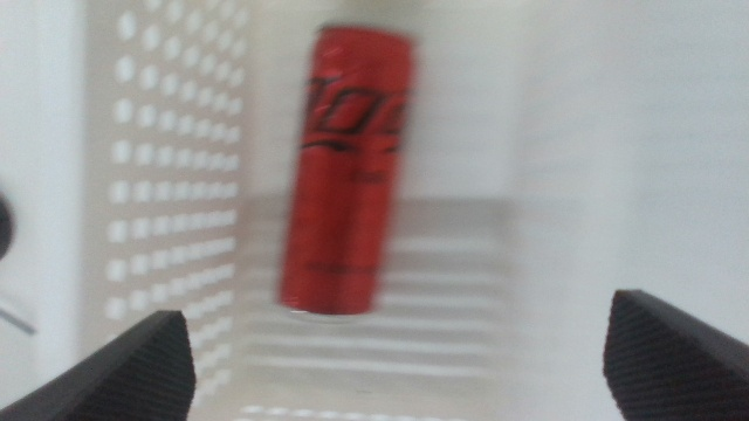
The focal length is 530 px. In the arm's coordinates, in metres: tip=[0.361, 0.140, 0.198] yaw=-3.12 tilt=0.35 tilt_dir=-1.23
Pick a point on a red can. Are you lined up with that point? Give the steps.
Red can: pixel (346, 170)
Going straight down, the gripper lands at: (423, 242)
Gap right in the picture ~ -0.032 m
Gap up in the picture ~ 0.043 m
Picture right, in the arm's axes = (cos(yaw), sin(yaw)) = (cos(-3.12), sin(-3.12)) = (-1.000, -0.022)
Picture up, in the arm's axes = (-sin(yaw), cos(yaw)) = (0.022, -1.000)
Move = gap right * picture right + gap up * picture up = -0.032 * (-1.000, -0.022) + 0.043 * (0.022, -1.000) = (0.033, -0.042) m
Goal = tip + move = (0.361, 0.140) + (0.033, -0.042) = (0.394, 0.098) m
Distance to move = sqrt(0.033**2 + (-0.042)**2) = 0.053 m
Lined up (within 0.02 m)? 0.053 >= 0.02, so no
